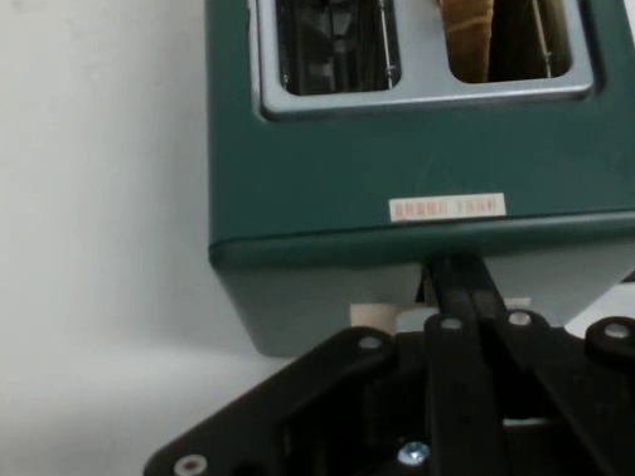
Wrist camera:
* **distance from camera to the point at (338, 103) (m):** 0.20
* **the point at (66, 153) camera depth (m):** 0.39
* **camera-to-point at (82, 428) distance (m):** 0.35
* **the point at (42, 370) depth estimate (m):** 0.36
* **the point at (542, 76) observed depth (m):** 0.22
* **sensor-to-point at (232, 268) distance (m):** 0.19
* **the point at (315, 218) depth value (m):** 0.19
